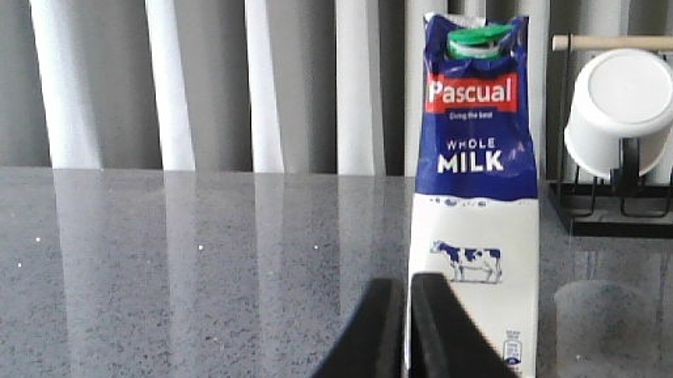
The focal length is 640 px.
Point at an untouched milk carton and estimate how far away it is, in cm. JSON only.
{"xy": [475, 199], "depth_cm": 34.2}
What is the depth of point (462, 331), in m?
0.090
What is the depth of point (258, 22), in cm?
76.4
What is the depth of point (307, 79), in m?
0.806
